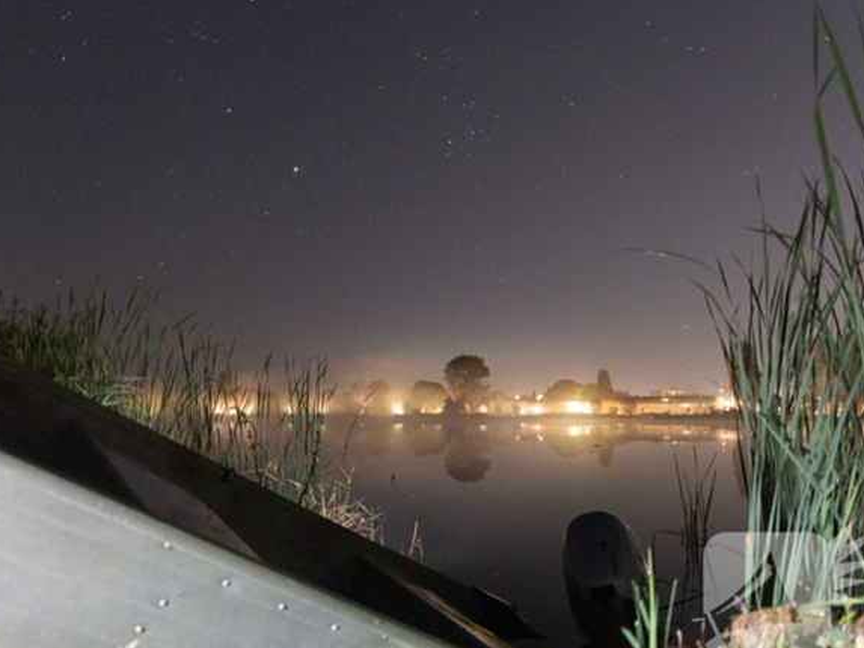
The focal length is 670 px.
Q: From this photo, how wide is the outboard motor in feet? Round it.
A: 1
